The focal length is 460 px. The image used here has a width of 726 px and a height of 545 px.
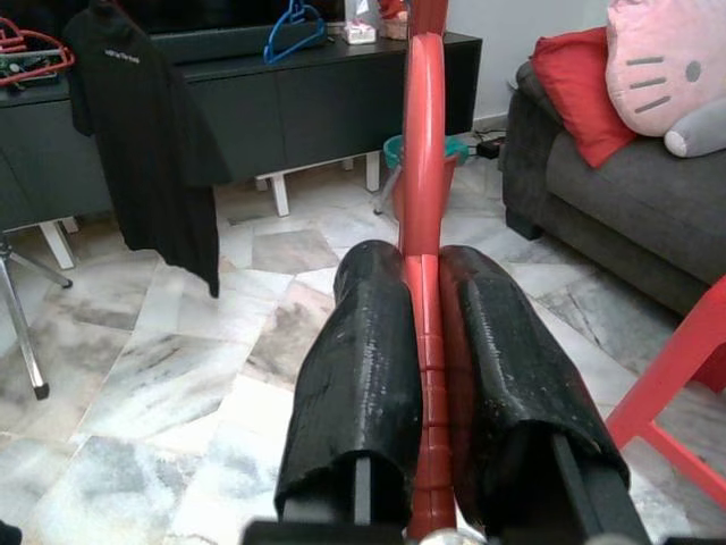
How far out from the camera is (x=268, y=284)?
1318 millimetres

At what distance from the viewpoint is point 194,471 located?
881mm

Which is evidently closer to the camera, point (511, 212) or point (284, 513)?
point (284, 513)

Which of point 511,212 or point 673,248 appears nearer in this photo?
point 673,248

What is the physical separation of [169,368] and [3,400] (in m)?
0.354

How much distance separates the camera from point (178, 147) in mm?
935

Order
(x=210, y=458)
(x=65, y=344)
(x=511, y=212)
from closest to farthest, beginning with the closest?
(x=210, y=458)
(x=65, y=344)
(x=511, y=212)

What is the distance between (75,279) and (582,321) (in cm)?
141.3

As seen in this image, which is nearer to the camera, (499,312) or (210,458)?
(499,312)

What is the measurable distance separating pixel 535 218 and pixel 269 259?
803mm

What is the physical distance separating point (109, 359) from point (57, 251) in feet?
1.452

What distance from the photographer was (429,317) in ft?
0.284

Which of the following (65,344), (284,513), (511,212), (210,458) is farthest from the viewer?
(511,212)

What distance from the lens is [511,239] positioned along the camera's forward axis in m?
1.413

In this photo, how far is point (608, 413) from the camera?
0.927 metres

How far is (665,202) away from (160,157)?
43.70 inches

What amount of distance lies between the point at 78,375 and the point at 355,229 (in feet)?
2.842

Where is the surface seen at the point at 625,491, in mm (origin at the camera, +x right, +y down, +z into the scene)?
(34, 30, 60)

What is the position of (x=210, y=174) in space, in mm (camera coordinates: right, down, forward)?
(-323, -194, 964)

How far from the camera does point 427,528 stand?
0.072 meters

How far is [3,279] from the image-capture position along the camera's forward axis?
0.992 metres

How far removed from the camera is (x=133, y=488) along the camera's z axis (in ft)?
2.814

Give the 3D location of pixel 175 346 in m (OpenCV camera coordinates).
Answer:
(-0.470, 0.200, 1.140)
